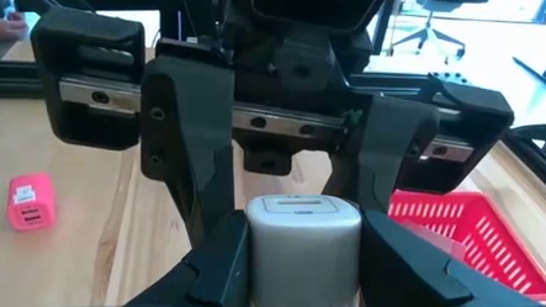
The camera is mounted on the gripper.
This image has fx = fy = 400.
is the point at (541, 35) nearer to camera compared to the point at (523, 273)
No
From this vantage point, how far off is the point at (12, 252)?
13.4 in
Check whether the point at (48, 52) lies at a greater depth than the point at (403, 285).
Yes
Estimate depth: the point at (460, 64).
123.3 in
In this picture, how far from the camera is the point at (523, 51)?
134.9 in
